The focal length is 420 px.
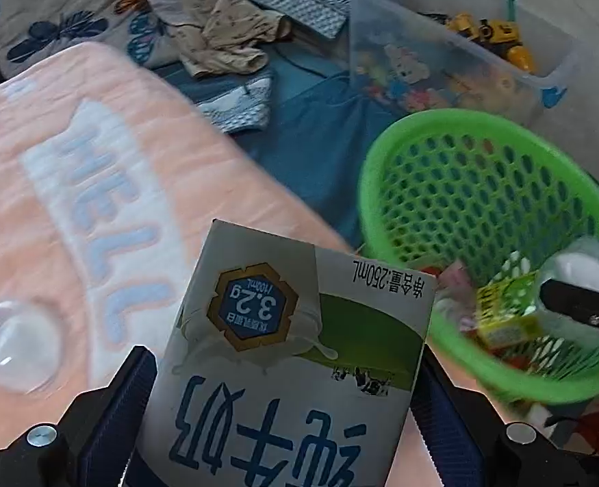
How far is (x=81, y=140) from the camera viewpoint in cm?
32.3

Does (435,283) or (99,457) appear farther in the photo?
(435,283)

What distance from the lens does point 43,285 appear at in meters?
0.24

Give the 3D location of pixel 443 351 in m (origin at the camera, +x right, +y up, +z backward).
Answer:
(0.084, -0.062, -0.229)

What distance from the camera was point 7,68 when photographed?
769 mm

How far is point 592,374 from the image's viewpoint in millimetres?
225

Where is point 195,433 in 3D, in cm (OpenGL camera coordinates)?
(-2.5, -4.6, -9.2)

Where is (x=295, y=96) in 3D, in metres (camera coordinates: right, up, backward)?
(-0.007, 0.308, -0.848)

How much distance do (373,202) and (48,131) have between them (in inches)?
11.60

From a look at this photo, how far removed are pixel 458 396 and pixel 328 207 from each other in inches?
23.52

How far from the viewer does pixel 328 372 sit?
98 millimetres

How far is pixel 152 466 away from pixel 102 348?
156 mm

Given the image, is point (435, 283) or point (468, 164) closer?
point (435, 283)

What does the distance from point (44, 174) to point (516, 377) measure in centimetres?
37.3

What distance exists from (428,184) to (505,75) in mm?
363

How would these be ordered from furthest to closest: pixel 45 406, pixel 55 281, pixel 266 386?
pixel 55 281
pixel 45 406
pixel 266 386

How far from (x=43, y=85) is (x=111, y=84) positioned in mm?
90

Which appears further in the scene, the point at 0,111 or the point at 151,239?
the point at 0,111

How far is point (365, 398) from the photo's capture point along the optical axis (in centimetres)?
9.5

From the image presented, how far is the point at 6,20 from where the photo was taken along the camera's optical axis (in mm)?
722

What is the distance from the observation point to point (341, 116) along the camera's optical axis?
2.665 ft

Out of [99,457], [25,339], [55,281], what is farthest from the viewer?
[55,281]

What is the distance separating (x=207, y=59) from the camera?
0.88m
